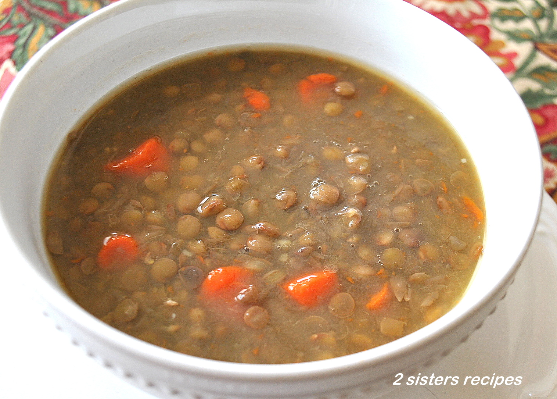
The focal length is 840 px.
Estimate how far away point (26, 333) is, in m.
0.210
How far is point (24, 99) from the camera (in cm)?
21.9
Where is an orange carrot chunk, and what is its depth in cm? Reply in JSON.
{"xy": [143, 160], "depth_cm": 23.6}
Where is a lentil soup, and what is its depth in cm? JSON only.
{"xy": [264, 209], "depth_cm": 22.7}
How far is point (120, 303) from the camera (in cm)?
20.9
